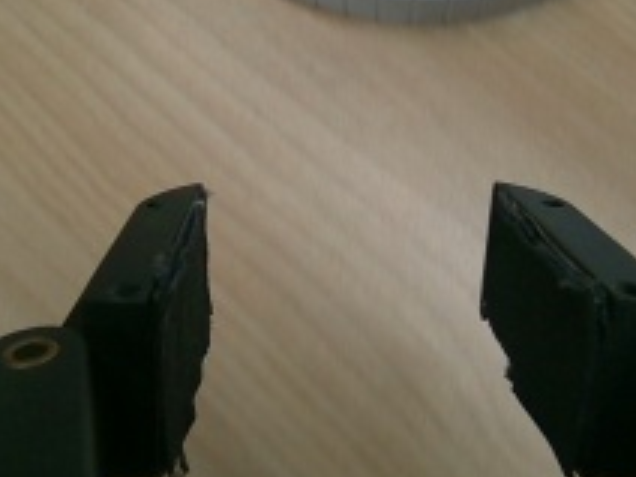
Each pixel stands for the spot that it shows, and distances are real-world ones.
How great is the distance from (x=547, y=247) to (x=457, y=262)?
0.100 meters

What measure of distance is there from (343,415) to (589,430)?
0.107 m

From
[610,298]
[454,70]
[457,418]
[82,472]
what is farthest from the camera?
[454,70]

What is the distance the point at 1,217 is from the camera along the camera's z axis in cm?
19.9

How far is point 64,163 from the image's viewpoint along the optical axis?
7.92 inches

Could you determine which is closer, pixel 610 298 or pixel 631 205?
pixel 610 298

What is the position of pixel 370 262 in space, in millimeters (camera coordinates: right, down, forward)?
(15, 6, 187)

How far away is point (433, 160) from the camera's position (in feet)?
0.629

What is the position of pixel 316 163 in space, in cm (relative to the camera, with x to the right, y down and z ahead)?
(-0.1, -2.3, 19.4)

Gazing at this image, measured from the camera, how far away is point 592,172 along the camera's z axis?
0.187 meters

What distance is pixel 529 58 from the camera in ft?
0.645

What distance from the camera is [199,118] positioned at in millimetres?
201

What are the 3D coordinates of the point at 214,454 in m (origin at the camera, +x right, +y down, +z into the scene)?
(-0.028, 0.058, 0.178)

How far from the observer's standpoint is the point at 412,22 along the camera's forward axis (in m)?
0.201

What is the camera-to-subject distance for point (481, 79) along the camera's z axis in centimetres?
19.6

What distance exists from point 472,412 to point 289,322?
5.4 cm

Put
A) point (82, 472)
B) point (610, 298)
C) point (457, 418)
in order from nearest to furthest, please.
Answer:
point (82, 472)
point (610, 298)
point (457, 418)

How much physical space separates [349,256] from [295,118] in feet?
0.151

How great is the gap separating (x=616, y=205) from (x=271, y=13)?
0.119 meters

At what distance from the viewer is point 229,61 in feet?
0.671

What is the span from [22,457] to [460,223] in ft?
0.491

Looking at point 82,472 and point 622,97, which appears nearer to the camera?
point 82,472

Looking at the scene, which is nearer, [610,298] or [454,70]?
[610,298]
